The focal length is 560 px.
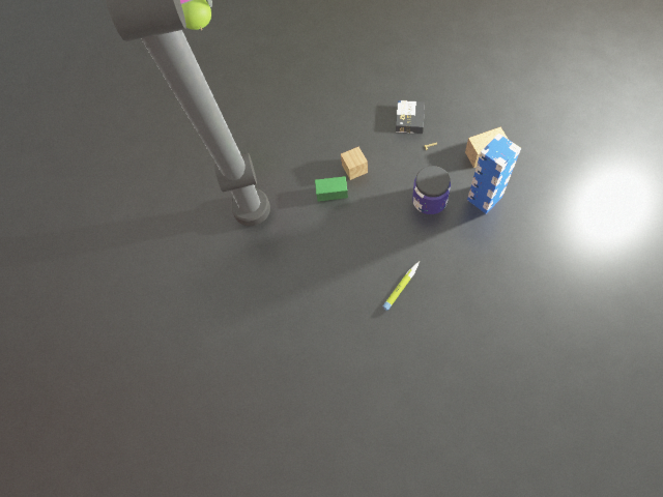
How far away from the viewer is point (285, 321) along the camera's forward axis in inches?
51.89

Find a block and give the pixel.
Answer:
(332, 188)

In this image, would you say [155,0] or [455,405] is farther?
[455,405]

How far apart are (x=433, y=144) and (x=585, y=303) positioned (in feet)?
1.839

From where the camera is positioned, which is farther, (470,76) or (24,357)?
(470,76)

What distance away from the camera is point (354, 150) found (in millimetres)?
1442

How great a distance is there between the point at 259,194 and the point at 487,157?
568mm

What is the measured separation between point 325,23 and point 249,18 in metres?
0.237

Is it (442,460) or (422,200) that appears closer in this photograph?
(442,460)

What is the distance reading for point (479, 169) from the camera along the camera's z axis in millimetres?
1272

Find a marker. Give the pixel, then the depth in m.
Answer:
(400,287), 1.312 m

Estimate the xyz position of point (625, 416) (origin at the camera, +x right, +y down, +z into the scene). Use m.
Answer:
(0.628, 0.360, 1.162)

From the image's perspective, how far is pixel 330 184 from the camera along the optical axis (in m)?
1.419

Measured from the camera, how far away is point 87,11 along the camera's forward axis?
179.9cm

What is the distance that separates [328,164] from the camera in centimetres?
149.2

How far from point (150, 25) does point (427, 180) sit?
77.2 cm

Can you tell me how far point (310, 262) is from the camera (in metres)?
1.376

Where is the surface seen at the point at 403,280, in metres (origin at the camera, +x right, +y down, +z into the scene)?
(0.171, 0.074, 1.320)

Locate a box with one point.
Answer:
[492,173]

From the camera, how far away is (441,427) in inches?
46.76
